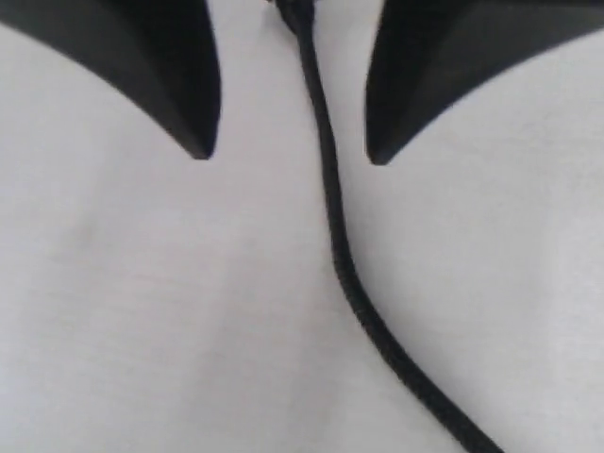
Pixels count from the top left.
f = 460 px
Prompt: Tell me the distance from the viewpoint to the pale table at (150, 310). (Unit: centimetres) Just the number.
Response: 17

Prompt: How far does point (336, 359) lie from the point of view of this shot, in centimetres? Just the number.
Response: 15

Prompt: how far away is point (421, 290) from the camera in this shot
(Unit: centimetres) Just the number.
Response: 15

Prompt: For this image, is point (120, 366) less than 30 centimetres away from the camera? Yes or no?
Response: Yes

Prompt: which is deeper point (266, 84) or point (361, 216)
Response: point (266, 84)

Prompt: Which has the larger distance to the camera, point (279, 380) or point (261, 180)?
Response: point (261, 180)

